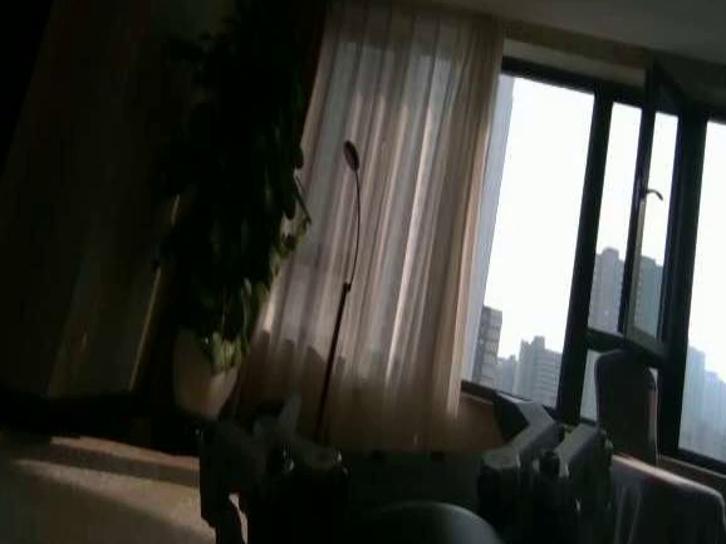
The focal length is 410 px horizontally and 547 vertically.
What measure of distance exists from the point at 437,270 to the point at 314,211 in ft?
2.788

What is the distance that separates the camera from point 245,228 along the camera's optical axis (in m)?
1.887

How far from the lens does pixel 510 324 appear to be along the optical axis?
2.657 m

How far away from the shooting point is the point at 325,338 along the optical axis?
255.3cm

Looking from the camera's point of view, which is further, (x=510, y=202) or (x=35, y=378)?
(x=510, y=202)

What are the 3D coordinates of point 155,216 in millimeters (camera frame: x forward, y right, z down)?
(2114, -1064, -212)

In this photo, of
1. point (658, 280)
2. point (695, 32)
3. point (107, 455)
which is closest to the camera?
point (107, 455)

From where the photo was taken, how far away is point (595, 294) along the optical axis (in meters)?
2.627

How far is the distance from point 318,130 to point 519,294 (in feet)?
5.196

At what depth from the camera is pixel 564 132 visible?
2816 mm

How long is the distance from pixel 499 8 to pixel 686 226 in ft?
5.395

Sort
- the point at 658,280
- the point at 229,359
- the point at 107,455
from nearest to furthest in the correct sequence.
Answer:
the point at 107,455, the point at 229,359, the point at 658,280

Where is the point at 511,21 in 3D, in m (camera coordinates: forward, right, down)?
(2.636, 0.983, -1.238)

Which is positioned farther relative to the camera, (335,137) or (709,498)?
(335,137)

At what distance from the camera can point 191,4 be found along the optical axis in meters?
2.114

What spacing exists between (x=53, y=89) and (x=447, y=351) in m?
2.176

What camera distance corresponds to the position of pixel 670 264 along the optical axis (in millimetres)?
2581

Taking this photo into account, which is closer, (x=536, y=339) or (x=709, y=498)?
(x=709, y=498)

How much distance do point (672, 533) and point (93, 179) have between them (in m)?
2.793

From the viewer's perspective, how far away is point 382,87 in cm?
277.2

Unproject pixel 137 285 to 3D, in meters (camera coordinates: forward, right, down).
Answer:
(2.080, -1.134, 0.053)

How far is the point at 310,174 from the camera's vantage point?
272.1 cm

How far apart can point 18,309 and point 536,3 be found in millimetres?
2923
